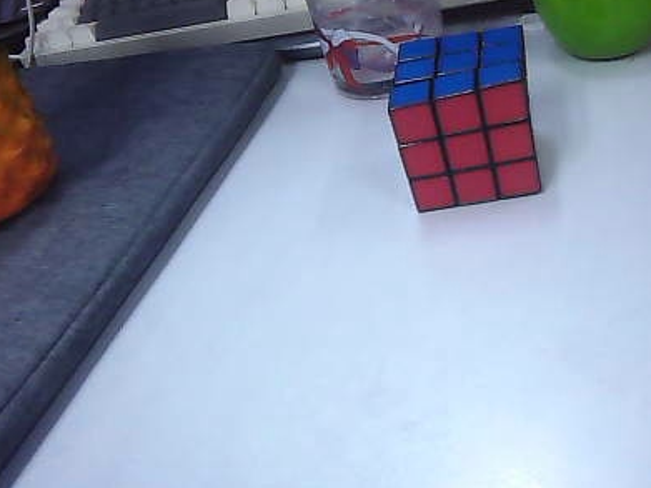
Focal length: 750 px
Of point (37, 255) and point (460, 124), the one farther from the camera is point (37, 255).
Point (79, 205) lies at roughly 412 mm from the camera.
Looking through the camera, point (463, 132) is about 328 mm away.
